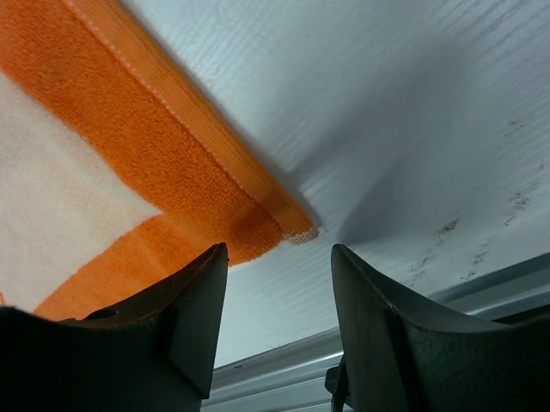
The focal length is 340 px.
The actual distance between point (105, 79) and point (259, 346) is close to 17.7 cm.
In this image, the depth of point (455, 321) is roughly 6.6 cm.
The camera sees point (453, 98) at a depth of 10.1 cm.
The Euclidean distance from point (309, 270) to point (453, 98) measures 9.7 cm.
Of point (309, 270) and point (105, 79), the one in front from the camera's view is point (105, 79).
